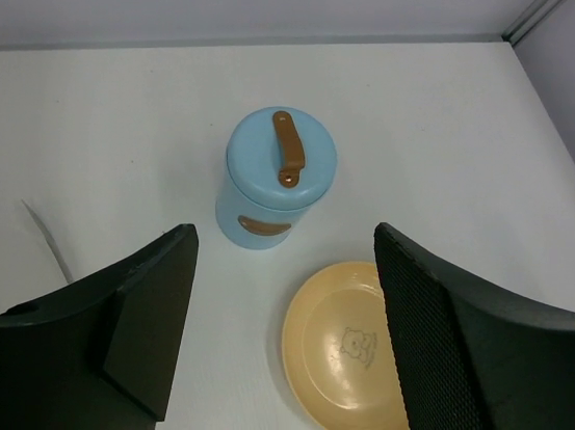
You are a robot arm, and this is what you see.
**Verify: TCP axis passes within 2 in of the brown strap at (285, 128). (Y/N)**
N

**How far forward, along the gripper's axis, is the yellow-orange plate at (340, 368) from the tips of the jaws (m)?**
0.057 m

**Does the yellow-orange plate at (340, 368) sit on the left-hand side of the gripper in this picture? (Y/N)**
N

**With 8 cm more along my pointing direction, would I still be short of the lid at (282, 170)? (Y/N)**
Y

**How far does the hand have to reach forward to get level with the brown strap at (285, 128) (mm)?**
208 mm

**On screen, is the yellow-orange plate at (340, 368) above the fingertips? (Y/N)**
N

